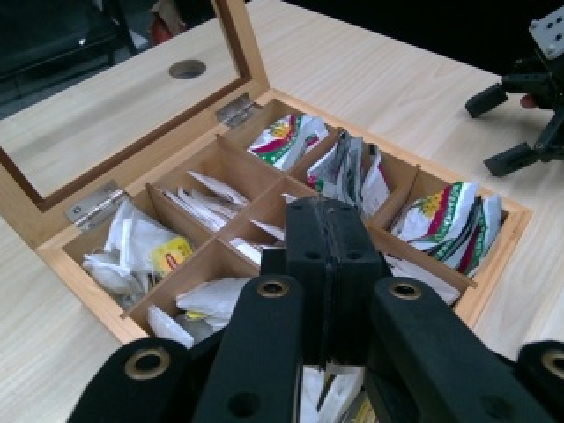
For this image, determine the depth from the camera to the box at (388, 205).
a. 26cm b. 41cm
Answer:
a.
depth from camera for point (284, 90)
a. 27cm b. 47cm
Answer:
b.
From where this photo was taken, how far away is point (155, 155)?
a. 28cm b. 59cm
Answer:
a.
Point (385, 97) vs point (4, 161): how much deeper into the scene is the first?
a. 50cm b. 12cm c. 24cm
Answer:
c.
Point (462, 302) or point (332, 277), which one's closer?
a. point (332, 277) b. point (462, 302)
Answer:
a.
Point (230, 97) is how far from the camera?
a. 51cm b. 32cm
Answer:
b.
